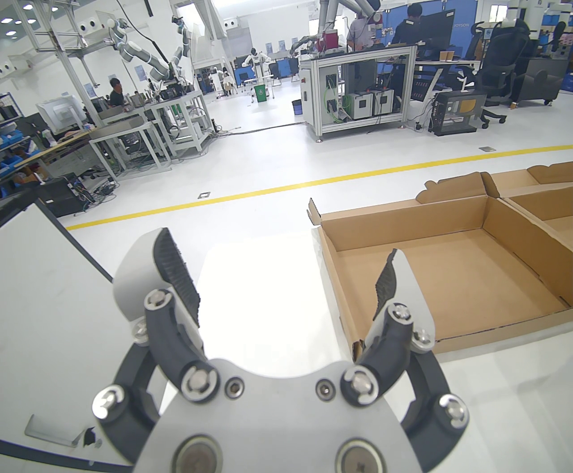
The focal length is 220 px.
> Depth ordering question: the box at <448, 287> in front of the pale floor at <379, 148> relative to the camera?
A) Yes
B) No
A)
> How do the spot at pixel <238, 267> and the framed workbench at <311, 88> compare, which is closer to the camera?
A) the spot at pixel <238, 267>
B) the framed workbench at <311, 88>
A)
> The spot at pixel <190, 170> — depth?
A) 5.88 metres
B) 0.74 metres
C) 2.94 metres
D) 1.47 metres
C)
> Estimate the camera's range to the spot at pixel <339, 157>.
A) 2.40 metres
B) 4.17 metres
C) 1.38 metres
A)
